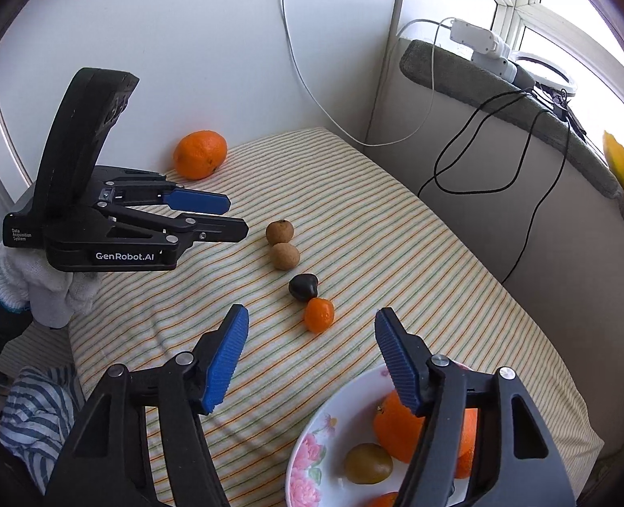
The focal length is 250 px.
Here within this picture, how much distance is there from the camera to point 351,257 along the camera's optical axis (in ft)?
0.796

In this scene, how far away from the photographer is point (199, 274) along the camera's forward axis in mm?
214

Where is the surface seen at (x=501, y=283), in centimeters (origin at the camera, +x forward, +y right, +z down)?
(36.4, 35.4, 5.8)

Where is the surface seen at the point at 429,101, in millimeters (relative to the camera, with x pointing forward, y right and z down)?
(331, 202, -258)

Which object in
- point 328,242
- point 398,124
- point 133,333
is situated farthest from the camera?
point 398,124

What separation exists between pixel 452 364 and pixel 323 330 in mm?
129

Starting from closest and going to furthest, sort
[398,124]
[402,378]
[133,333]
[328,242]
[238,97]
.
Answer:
[402,378]
[133,333]
[328,242]
[238,97]
[398,124]

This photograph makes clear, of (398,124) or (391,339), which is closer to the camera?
(391,339)

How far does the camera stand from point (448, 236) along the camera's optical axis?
0.270 meters

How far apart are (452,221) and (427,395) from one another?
0.419 meters

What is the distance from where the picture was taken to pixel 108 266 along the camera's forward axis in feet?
0.307

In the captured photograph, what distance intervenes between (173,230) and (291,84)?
1.033ft

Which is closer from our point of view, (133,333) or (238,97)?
(133,333)

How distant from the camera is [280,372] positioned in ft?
0.567

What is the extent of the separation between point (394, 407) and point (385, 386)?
28 millimetres

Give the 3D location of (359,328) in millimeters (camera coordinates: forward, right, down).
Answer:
(202, 40, 63)

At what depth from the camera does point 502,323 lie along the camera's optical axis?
0.678ft

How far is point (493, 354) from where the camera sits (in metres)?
0.188

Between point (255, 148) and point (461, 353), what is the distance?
368 mm

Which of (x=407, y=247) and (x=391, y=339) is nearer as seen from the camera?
(x=391, y=339)

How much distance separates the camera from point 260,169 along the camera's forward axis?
0.313m

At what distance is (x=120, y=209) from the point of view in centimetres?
11.3

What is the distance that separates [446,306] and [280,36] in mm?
394
